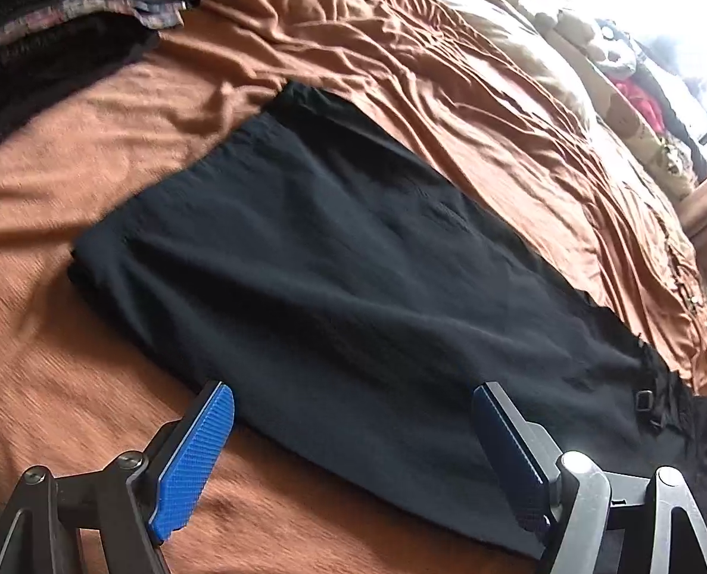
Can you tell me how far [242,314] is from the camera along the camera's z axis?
0.561 feet

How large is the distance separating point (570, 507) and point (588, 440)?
0.234 metres

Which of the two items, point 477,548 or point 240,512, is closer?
point 240,512

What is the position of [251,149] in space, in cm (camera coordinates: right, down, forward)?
(-6.8, -9.3, 22.7)

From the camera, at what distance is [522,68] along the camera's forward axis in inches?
27.86

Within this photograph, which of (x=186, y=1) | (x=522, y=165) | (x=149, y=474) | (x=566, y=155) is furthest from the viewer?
(x=566, y=155)

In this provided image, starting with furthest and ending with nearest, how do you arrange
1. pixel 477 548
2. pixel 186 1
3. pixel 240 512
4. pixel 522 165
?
pixel 522 165 > pixel 186 1 > pixel 477 548 > pixel 240 512

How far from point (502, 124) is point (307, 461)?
514 millimetres

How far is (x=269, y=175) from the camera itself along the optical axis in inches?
8.76

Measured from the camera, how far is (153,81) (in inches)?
9.44

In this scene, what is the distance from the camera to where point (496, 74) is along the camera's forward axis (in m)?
0.644

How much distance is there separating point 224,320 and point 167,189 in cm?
8.3

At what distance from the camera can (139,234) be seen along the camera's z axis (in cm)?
15.7

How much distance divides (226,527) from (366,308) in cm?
13.4

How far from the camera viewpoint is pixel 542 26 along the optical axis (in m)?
1.026

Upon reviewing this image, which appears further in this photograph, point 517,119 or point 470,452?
point 517,119

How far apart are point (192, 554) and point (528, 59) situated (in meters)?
1.045

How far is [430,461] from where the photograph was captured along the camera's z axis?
0.575 ft

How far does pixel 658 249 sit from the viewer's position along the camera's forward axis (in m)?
0.601

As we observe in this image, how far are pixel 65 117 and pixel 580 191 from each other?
26.44 inches

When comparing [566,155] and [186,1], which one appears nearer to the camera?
[186,1]

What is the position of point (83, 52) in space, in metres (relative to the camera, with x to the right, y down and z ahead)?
(-0.187, -0.163, 0.162)

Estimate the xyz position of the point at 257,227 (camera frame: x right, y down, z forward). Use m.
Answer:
(-0.054, -0.033, 0.199)
